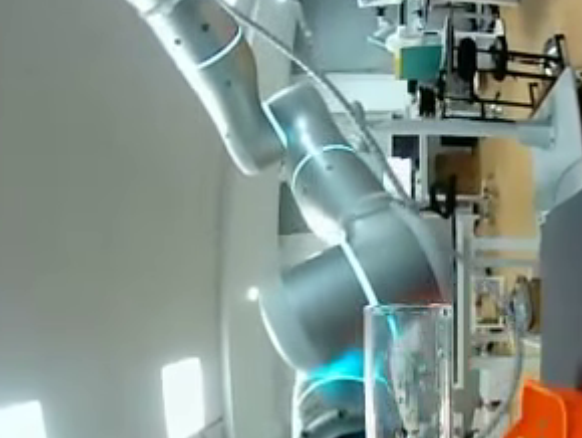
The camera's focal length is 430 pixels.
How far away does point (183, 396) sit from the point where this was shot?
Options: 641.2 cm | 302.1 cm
302.1 cm
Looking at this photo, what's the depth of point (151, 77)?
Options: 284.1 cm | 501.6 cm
284.1 cm
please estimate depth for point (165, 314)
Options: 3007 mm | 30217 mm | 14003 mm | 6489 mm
3007 mm
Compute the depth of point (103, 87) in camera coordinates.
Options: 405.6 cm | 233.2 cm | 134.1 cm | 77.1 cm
233.2 cm
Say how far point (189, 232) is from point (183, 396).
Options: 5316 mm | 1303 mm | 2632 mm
1303 mm
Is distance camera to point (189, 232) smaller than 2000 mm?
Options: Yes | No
No
